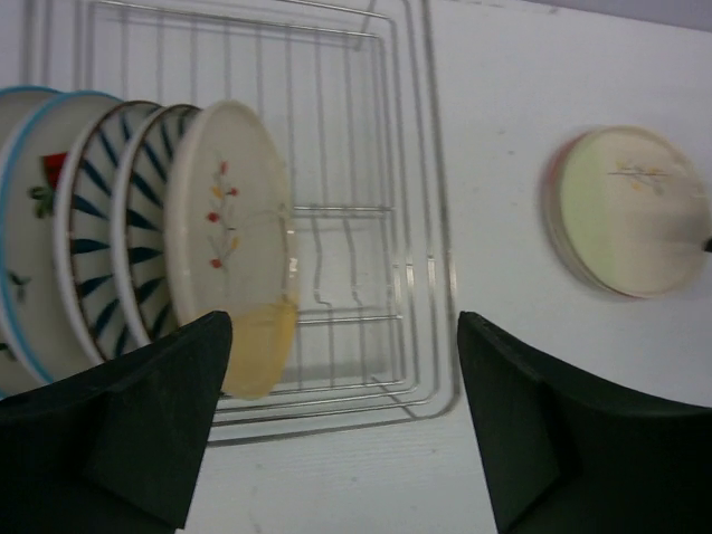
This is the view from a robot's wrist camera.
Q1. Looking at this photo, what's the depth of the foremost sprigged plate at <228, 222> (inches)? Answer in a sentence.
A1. Looking through the camera, the foremost sprigged plate at <228, 222> is about 10.6 inches away.

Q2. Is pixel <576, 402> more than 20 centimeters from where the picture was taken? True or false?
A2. False.

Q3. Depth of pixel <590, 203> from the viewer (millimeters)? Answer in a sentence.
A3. In camera coordinates, pixel <590, 203> has a depth of 517 millimeters.

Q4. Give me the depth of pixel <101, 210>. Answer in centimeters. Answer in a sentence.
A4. The depth of pixel <101, 210> is 24.0 centimeters.

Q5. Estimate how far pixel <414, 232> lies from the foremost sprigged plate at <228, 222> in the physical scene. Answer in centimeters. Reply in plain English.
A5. Straight-line distance, the foremost sprigged plate at <228, 222> to pixel <414, 232>: 24.1 centimeters.

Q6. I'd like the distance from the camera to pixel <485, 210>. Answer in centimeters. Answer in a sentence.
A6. Pixel <485, 210> is at a depth of 49.0 centimeters.

